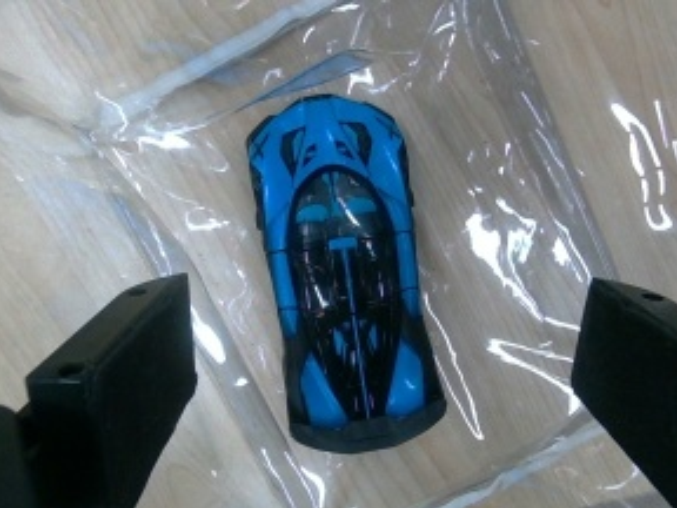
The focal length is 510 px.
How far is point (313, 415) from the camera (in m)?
0.220
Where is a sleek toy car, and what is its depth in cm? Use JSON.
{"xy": [346, 271], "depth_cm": 21.6}
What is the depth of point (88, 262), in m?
0.233
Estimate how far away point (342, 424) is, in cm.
22.0
